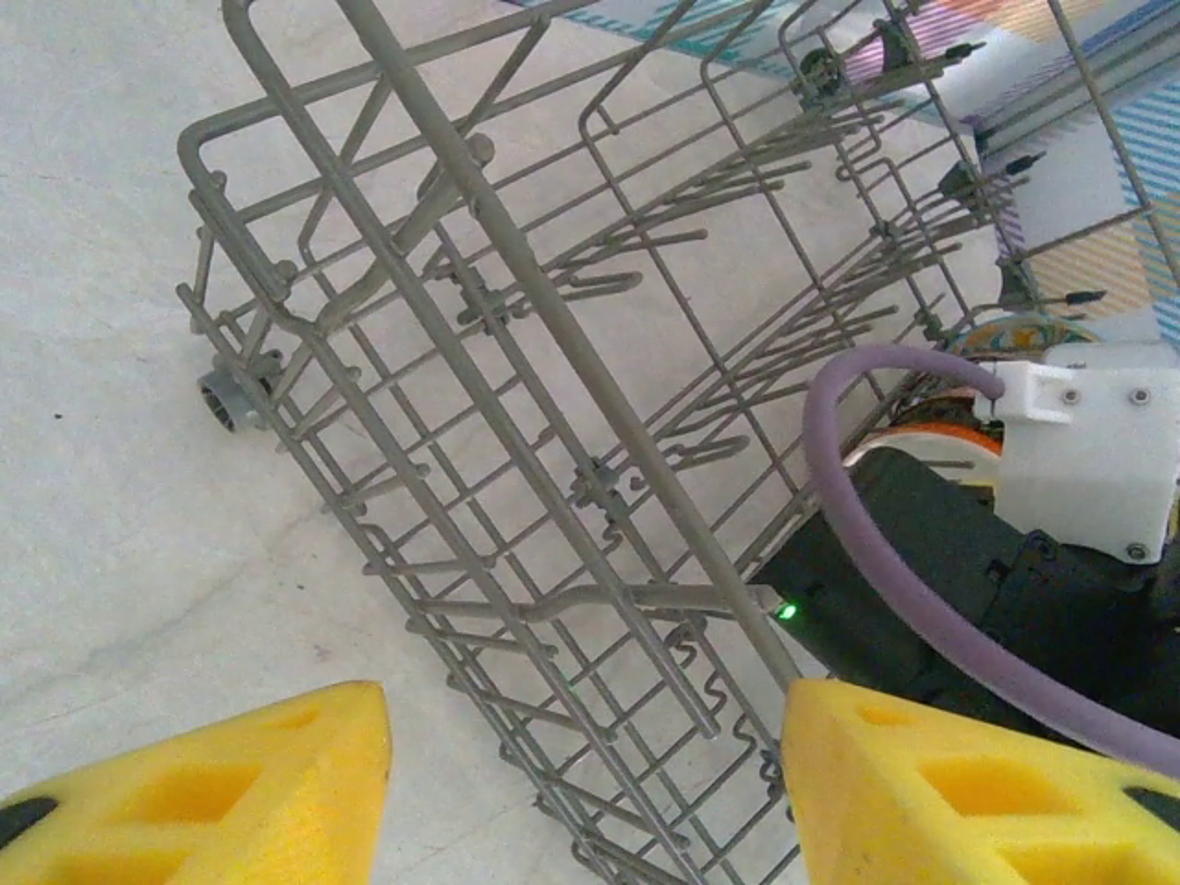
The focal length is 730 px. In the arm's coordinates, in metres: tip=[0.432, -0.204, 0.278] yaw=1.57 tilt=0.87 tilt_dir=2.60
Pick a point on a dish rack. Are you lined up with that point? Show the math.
Dish rack: pixel (566, 511)
Going straight down, the gripper lands at: (272, 664)
Offset right in the image ≈ 0.023 m
Offset up in the image ≈ 0.035 m
Image right, in the arm's axes = (cos(yaw), sin(yaw)) = (cos(1.57), sin(1.57)) = (0.001, 1.000)
Image up, in the arm's axes = (-sin(yaw), cos(yaw)) = (-1.000, 0.001)
Move = offset right × image right + offset up × image up = 0.023 × (0.001, 1.000) + 0.035 × (-1.000, 0.001) = (-0.035, 0.023) m
Goal = tip + move = (0.432, -0.204) + (-0.035, 0.023) = (0.397, -0.181) m
Length of the move = √((-0.035)² + 0.023²) = 0.042 m
Lined up (within 0.02 m)? 0.042 ≥ 0.02, so no
